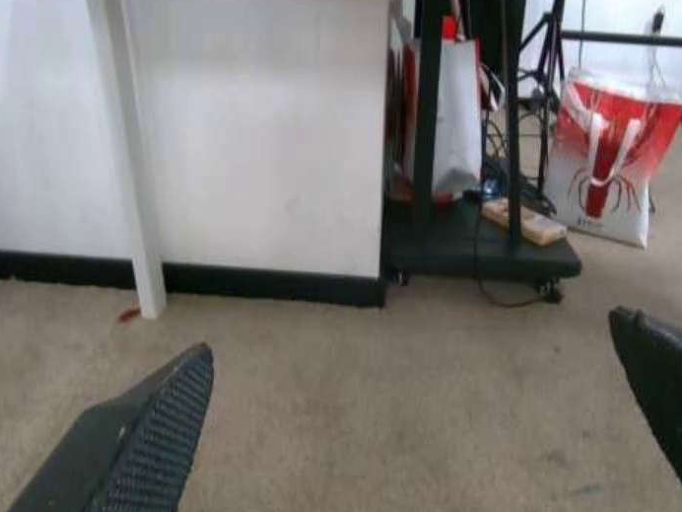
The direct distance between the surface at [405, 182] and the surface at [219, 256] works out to 0.469 m.
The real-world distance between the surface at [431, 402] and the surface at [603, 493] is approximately 0.254 m.
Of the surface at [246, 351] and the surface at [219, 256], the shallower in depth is the surface at [246, 351].
